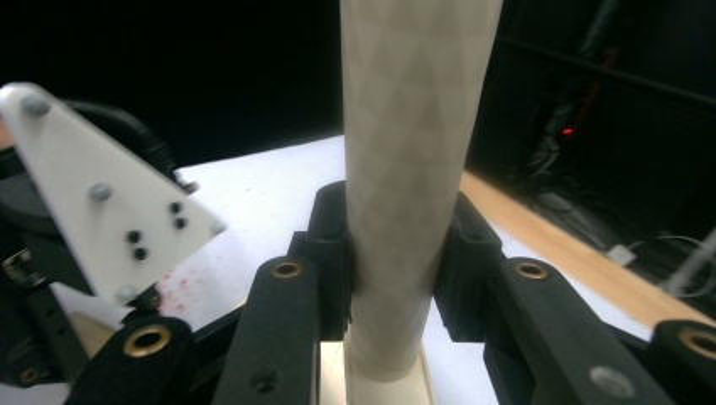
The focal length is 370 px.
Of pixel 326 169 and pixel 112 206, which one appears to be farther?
pixel 326 169

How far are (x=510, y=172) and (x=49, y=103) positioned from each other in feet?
5.544

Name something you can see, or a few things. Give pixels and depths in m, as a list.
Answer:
- cream handle [414,127]: 0.060 m

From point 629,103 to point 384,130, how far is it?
6.083 ft

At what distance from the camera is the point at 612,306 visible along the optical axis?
0.325 metres

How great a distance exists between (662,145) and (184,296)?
1.742 meters

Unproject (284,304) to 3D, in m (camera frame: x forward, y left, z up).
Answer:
(0.063, 0.012, -0.018)

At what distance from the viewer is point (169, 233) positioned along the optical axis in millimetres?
142

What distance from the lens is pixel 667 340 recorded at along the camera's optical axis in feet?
0.190

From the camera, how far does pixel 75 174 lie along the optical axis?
10.6cm

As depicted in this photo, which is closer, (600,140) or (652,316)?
(652,316)

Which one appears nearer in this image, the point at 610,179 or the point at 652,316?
the point at 652,316

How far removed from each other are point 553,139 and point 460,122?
1.894m

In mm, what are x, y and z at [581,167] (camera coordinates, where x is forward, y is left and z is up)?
(1735, -1066, 163)

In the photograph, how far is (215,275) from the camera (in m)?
0.292

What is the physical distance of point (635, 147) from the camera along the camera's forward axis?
1489 millimetres

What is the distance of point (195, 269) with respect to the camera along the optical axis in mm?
294

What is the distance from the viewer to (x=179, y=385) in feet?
0.178
